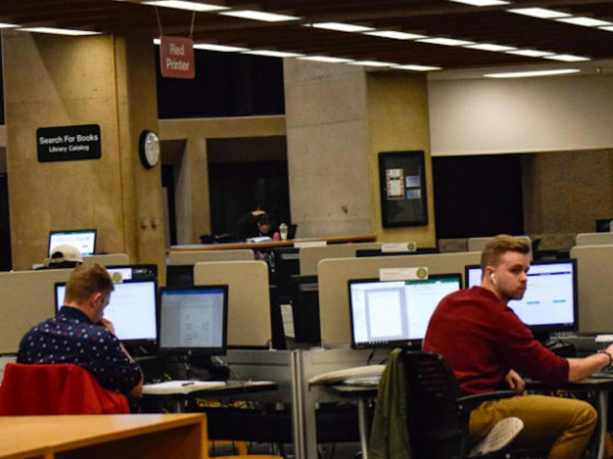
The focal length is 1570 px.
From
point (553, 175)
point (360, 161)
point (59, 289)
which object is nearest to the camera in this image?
point (59, 289)

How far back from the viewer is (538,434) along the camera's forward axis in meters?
5.97

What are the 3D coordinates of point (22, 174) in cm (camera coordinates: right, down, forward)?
(-259, -50, 1435)

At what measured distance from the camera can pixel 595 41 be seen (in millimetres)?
17279

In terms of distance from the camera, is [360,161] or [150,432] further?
[360,161]

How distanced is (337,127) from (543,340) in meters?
13.0

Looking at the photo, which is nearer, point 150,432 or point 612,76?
point 150,432

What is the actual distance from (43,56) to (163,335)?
23.5 feet

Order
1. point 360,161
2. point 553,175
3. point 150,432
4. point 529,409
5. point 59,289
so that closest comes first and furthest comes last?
point 150,432 → point 529,409 → point 59,289 → point 360,161 → point 553,175

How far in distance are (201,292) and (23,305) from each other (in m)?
1.07

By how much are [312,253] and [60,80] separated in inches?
170

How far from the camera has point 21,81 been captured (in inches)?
562

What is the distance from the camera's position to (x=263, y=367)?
709 centimetres

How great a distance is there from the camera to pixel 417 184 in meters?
20.4

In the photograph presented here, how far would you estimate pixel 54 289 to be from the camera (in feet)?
25.9

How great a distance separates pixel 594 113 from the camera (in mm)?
21866

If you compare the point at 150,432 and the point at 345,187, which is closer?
the point at 150,432

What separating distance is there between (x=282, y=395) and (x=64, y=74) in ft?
25.3

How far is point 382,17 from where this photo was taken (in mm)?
13432

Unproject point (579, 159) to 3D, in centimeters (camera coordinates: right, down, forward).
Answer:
(415, -107, 2382)

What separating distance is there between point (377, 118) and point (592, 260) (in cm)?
1308

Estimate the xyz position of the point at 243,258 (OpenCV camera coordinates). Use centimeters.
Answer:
(-51, 24, 1290)

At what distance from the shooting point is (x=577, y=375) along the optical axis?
6.04 meters
